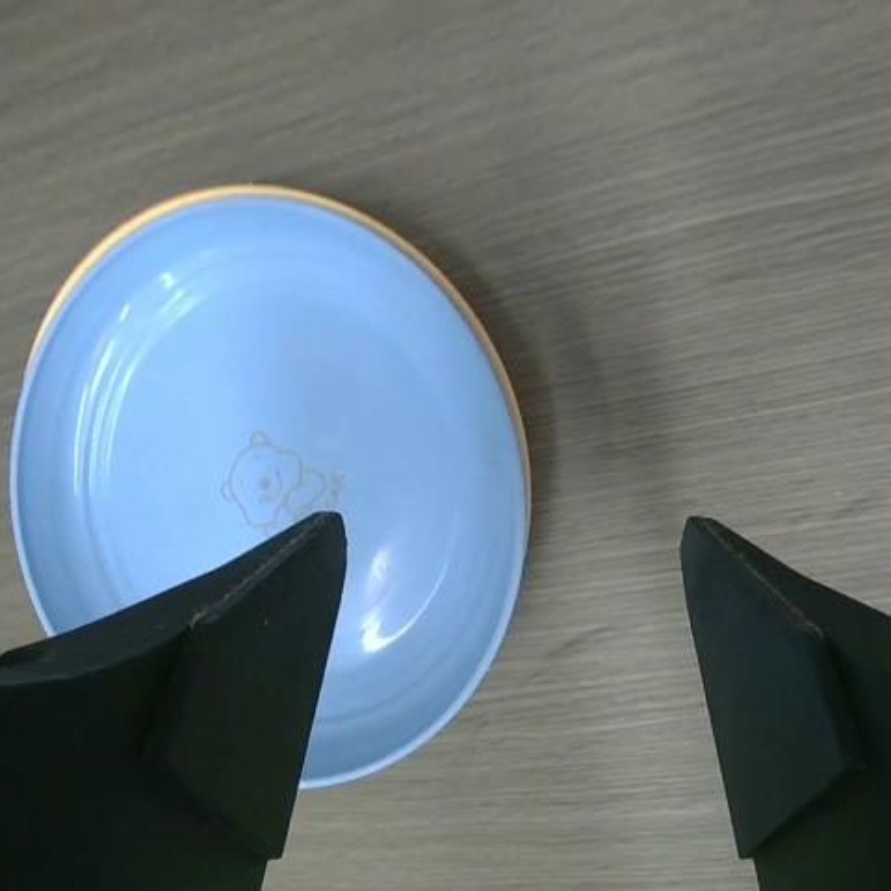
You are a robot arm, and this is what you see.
In the direction the gripper is pointing, how far off is the light blue plate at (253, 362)? Give it in centimeters. The light blue plate: 10.7cm.
How far sideways must you move the gripper to be aligned with the light blue plate? Give it in centimeters. Looks like 9.4cm to the left.
